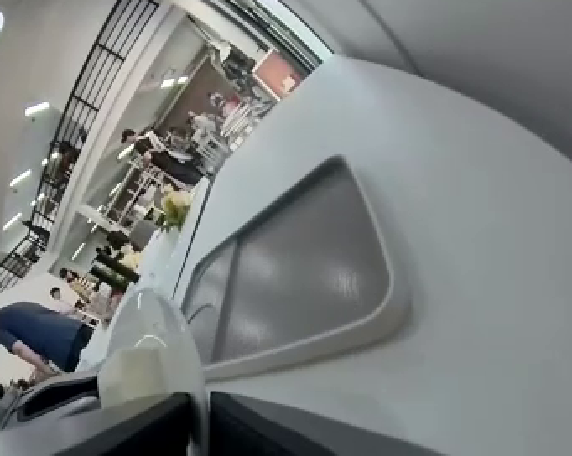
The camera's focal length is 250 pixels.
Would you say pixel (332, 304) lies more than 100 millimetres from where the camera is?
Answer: yep
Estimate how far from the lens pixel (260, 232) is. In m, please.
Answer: 0.397 metres
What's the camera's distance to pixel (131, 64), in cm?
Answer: 438.9 centimetres
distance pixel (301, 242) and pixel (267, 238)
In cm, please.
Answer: 7.2 centimetres
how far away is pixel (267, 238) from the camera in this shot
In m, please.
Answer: 0.372 metres
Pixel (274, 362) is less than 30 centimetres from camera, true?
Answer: yep
